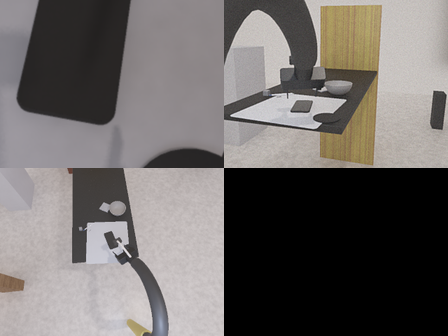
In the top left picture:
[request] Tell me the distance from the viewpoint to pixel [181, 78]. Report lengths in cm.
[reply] ~23 cm
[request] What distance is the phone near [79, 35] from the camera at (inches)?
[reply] ~8 in
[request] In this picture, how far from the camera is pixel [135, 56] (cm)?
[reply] ~22 cm
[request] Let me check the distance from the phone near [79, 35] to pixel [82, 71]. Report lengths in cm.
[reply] ~3 cm
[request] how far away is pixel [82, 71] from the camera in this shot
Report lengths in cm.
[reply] ~20 cm
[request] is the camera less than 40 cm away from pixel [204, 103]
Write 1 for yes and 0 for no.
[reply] 1
